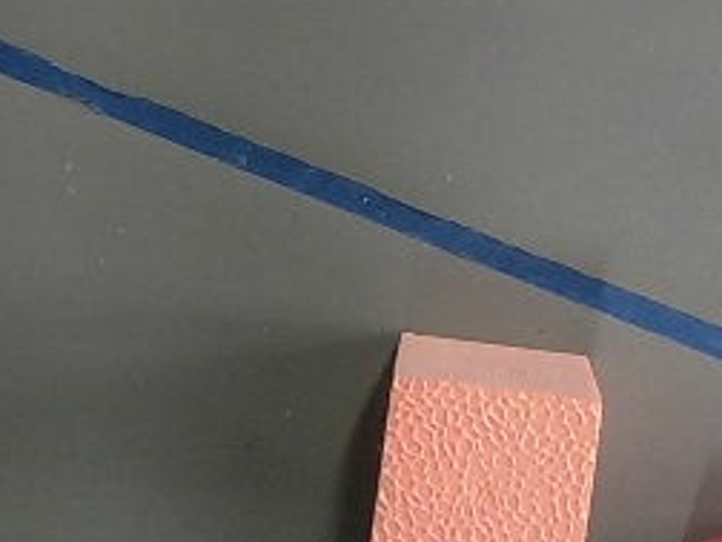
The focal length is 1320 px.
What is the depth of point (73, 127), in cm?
42.0
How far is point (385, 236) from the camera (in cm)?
42.3
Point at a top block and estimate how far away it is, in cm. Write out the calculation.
Position in the image: (497, 422)
Endpoints: (381, 459), (591, 487)
Apparent size = sqrt((591 - 381)^2 + (487 - 459)^2) = 212 px
Physical size: about 5.8 cm
Distance = focal length * physical size / apparent size = 1320 * 5.8 / 212 = 36.1 cm
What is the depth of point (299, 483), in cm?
42.5
